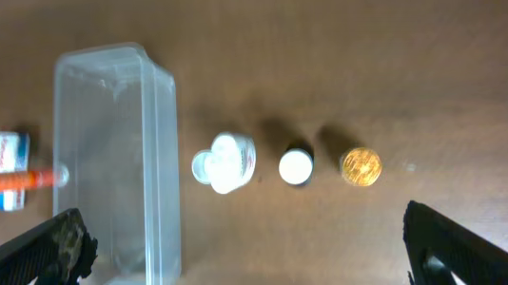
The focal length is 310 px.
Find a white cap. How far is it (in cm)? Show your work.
Position in the image: (297, 161)
Opposite edges: (295, 148), (295, 184)
Span in pixels = 184 - 148 = 36 px
Physical span: about 3.4 cm
Distance = focal length * physical span / span in pixels = 310 * 3.4 / 36 = 29.3 cm
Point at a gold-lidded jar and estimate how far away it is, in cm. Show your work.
Position in the image: (361, 161)
Opposite edges: (341, 166), (381, 166)
Span in pixels = 381 - 341 = 40 px
Physical span: about 4.1 cm
Distance = focal length * physical span / span in pixels = 310 * 4.1 / 40 = 31.8 cm
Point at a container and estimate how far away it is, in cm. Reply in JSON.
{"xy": [115, 129], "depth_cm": 47.5}
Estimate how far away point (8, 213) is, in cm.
52.1
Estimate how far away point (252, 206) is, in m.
0.407
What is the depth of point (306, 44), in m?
0.407
